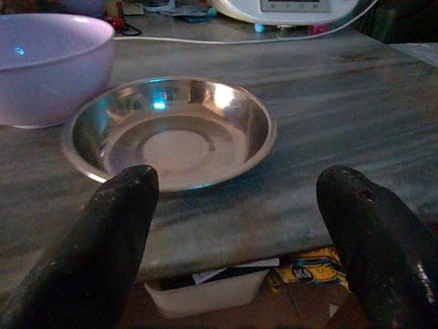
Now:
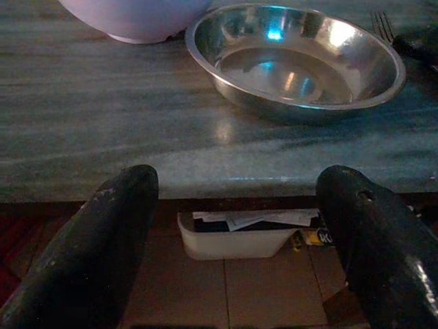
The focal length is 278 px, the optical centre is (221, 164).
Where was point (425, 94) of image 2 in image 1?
[312, 145]
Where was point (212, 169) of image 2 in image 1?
hidden
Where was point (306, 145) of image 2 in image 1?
[185, 219]
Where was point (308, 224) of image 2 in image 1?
[277, 264]
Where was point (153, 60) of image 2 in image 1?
[46, 146]
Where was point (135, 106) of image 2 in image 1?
[15, 200]
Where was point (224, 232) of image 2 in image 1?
[193, 285]
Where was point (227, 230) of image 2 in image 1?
[194, 284]
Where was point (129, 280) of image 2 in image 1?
on the gripper
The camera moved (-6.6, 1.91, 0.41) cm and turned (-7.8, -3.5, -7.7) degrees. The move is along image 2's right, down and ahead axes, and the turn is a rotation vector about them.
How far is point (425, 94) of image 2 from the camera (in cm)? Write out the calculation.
In image 1: (312, 145)
Lens distortion: small
Corrected for the turn = (312, 145) rotated by (7.8, 3.5, 7.7) degrees = (337, 120)
Parallax in x = 337 - 425 = -88 px
Pixels from centre = 337 - 221 = 116 px
Depth = (focal length * move right - pixels from centre * move ahead) / parallax = (278 * (-6.6) - 116 * 0.41) / (-88) = (-1834.8 - 47.56) / (-88) = -1882.36 / (-88) = 21.4 cm
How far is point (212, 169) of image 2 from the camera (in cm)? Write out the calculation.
In image 1: hidden, so can't triangulate
Depth by eye: about 15.4 cm
